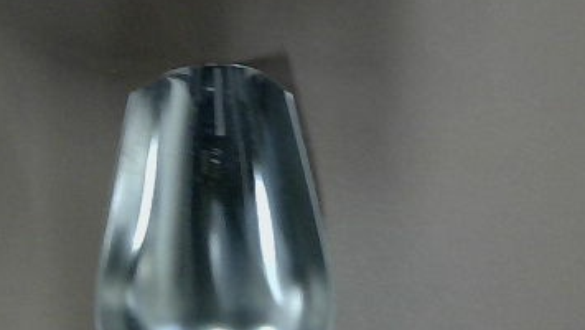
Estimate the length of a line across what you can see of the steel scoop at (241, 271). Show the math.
True span ~ 9.7 cm
Opposite edges: (99, 271), (328, 271)
Apparent span = 328 - 99 = 229 px
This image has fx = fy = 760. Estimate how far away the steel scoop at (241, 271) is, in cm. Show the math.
Distance = focal length * true span / apparent span = 760 * 9.7 / 229 = 32.2 cm
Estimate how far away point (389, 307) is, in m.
0.33
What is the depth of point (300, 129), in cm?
32.4
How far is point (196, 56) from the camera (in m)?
0.34
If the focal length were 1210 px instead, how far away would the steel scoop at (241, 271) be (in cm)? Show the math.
Distance = focal length * true span / apparent span = 1210 * 9.7 / 229 = 51.3 cm
